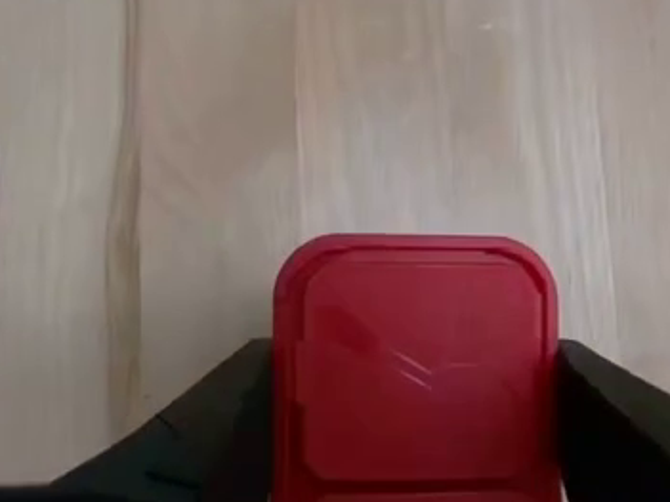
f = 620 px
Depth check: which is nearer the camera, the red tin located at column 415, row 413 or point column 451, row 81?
red tin located at column 415, row 413

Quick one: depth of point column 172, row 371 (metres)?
0.175

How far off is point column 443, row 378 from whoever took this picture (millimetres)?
94

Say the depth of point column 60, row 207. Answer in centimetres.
18.1

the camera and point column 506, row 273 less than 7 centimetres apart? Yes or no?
no

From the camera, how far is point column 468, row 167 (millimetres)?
183

